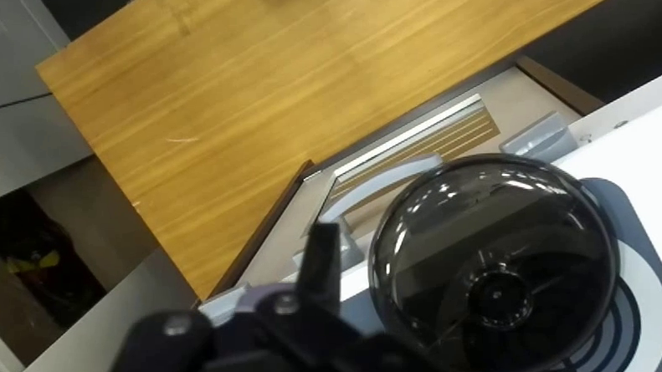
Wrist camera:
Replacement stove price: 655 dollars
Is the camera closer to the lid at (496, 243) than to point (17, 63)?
yep

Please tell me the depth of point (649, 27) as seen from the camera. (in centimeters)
about 65 centimeters

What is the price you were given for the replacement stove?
The replacement stove costs 655 dollars.

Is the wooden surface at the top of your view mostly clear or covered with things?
The wooden surface is mostly clear.

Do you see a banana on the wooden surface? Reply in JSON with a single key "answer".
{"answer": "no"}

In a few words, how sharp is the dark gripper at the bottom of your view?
Blurry and out of focus

